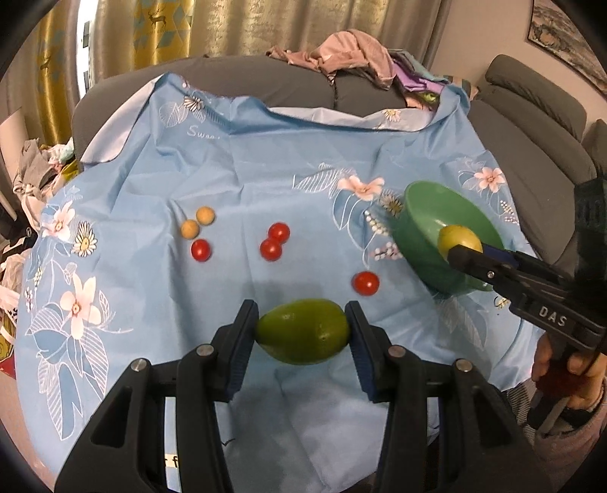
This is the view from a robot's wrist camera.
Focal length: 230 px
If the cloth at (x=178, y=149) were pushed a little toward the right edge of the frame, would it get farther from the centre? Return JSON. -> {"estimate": "no"}
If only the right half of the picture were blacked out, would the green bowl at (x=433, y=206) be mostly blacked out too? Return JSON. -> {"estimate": "yes"}
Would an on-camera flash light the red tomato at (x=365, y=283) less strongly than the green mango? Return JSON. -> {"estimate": "yes"}
